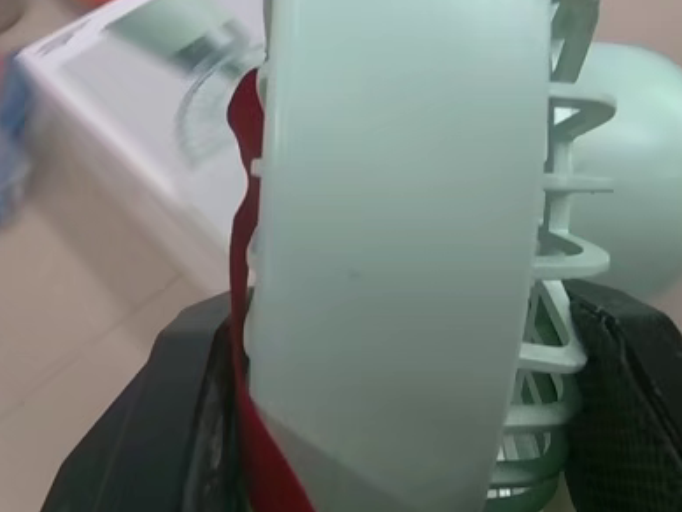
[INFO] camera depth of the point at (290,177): 6 centimetres
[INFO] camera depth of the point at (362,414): 6 centimetres
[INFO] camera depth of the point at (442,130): 6 centimetres
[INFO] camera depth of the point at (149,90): 36 centimetres
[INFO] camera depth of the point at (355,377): 6 centimetres
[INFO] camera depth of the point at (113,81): 37 centimetres
